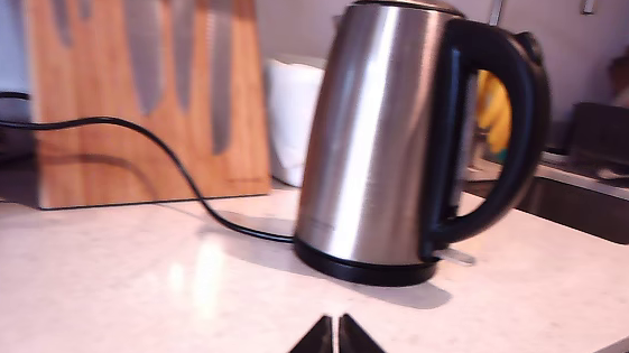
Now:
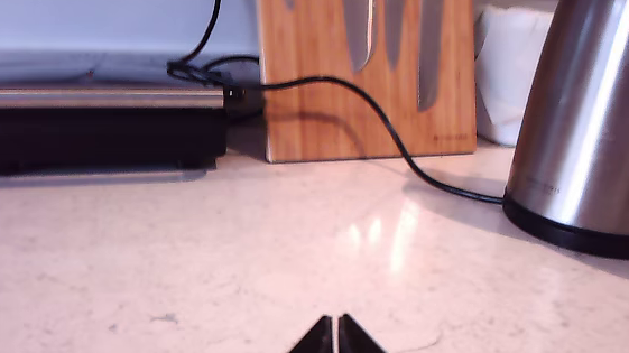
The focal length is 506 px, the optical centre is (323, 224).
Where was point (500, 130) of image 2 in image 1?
[291, 173]
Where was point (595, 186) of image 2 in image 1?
[365, 224]
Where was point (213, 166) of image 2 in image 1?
out of view
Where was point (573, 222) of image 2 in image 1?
[350, 256]
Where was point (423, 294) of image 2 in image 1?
[209, 340]
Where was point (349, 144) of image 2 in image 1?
[140, 187]
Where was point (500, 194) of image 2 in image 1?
[290, 233]
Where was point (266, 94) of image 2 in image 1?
[37, 134]
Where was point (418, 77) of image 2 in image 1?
[211, 122]
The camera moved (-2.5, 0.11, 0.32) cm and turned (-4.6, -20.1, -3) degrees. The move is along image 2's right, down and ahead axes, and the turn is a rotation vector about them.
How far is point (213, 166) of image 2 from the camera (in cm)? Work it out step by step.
Same point in image 1: out of view, so can't triangulate
Depth by eye ≈ 56.6 cm
